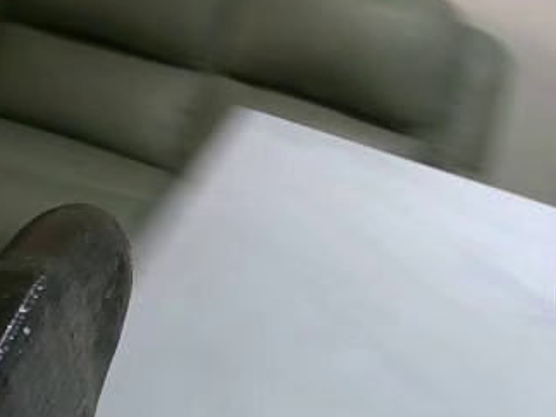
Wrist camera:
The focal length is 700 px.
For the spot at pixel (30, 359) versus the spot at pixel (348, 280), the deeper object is the spot at pixel (348, 280).
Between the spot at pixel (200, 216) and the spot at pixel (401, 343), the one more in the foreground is the spot at pixel (401, 343).
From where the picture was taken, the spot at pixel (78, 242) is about 8.7 cm away.
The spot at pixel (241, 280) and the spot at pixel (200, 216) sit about 9.0 cm from each other.
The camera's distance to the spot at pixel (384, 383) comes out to 34.2 cm.
